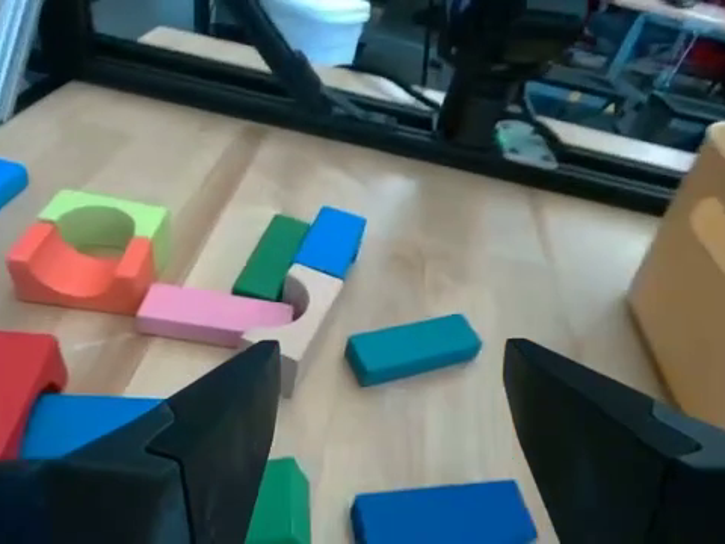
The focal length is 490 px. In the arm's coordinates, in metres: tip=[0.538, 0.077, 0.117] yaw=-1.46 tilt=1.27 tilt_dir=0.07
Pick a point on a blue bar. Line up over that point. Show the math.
Blue bar: pixel (411, 346)
Where the gripper would land: below the picture
Offset right in the picture ≈ 0.038 m
Offset up in the picture ≈ 0.104 m
Picture right, in the arm's axes = (cos(yaw), sin(yaw)) = (cos(-1.46), sin(-1.46)) = (0.111, -0.994)
Picture up, in the arm's axes = (-sin(yaw), cos(yaw)) = (0.994, 0.111)
Move = offset right · picture right + offset up · picture up = 0.038 · (0.111, -0.994) + 0.104 · (0.994, 0.111) = (0.108, -0.026) m
Goal = tip + move = (0.538, 0.077) + (0.108, -0.026) = (0.646, 0.051) m
Length of the move = √(0.108² + (-0.026)²) = 0.111 m
Lined up before moving (within 0.02 m)? 0.111 ≥ 0.02, so no
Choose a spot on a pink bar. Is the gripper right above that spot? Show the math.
Pink bar: pixel (215, 315)
Where the gripper would land: below the picture
Offset right in the picture ≈ -0.064 m
Offset up in the picture ≈ 0.106 m
Picture right, in the arm's axes = (cos(yaw), sin(yaw)) = (cos(-1.46), sin(-1.46)) = (0.111, -0.994)
Picture up, in the arm's axes = (-sin(yaw), cos(yaw)) = (0.994, 0.111)
Move = offset right · picture right + offset up · picture up = -0.064 · (0.111, -0.994) + 0.106 · (0.994, 0.111) = (0.098, 0.075) m
Goal = tip + move = (0.538, 0.077) + (0.098, 0.075) = (0.636, 0.152) m
Length of the move = √(0.098² + 0.075²) = 0.123 m
Lined up (within 0.02 m)? 0.123 ≥ 0.02, so no
